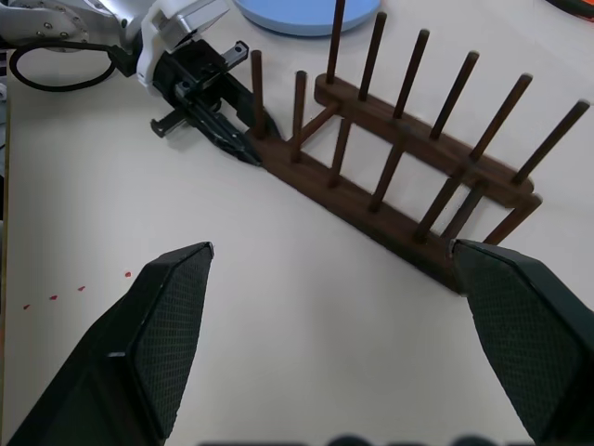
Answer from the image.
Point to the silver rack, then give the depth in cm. I don't see a silver rack.
Locate a rack with one point. (417,177)
If I'm looking through this camera, how far away is pixel (169,152) (cm)? A rough figure will do. Tell me briefly. The distance from the camera to pixel (169,152) is 31 cm.
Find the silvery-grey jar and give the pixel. I can't spot any silvery-grey jar.
